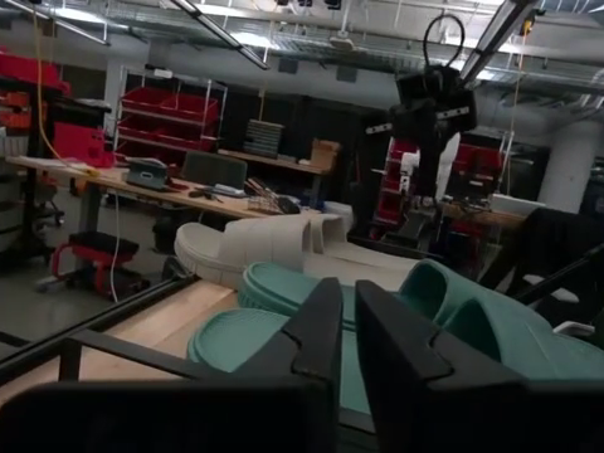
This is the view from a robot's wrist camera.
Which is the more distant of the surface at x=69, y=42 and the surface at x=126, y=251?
The surface at x=69, y=42.

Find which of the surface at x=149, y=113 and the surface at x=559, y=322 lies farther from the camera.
The surface at x=149, y=113.

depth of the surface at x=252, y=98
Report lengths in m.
5.53 m.

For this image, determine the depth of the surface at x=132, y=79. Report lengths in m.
5.85 m.

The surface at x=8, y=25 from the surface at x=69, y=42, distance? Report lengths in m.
0.68 m.

